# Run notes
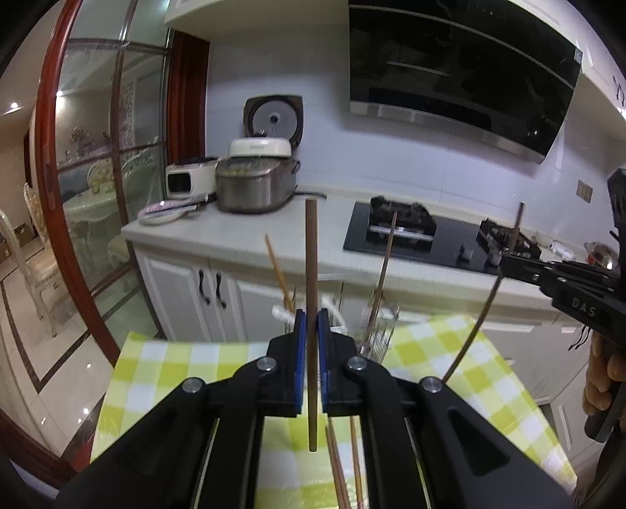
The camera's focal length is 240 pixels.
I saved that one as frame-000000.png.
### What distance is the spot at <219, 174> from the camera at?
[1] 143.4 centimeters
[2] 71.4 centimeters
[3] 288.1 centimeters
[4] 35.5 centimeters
2

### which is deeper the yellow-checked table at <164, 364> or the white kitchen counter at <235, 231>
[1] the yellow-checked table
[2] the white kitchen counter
2

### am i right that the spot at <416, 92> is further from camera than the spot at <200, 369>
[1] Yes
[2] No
1

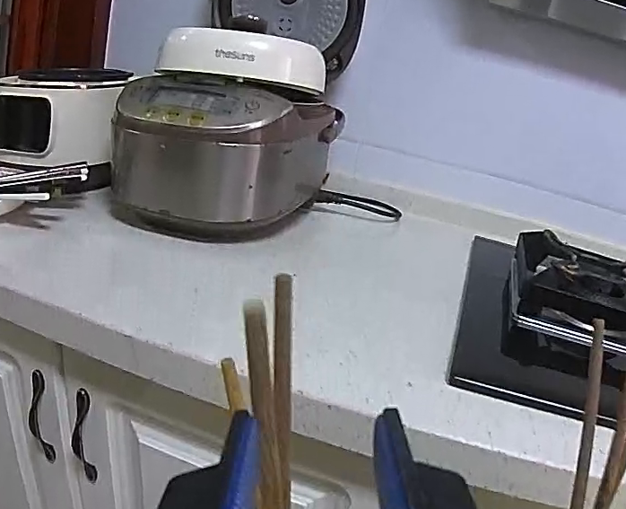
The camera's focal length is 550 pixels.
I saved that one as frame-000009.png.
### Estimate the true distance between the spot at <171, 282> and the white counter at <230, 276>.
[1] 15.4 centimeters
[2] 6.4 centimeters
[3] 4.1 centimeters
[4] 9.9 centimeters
2

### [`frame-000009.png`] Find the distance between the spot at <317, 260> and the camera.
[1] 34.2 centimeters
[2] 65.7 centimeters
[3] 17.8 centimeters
2

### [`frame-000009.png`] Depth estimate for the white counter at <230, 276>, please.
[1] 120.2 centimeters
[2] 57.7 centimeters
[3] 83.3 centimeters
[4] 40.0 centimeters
2

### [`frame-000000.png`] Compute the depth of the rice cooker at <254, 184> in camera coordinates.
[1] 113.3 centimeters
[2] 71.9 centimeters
2

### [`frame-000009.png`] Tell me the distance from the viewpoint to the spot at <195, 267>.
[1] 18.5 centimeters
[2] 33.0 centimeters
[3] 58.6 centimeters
3

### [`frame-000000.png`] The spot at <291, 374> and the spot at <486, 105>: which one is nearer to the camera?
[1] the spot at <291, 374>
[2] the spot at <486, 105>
1

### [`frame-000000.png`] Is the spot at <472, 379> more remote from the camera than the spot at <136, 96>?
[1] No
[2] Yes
1

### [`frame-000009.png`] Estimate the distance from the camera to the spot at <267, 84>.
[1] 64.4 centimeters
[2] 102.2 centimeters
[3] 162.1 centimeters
1

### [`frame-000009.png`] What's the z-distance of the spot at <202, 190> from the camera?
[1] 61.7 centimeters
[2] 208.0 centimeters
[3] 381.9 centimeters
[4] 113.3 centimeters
1

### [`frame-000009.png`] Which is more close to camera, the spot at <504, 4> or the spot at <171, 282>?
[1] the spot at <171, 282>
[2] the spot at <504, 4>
1

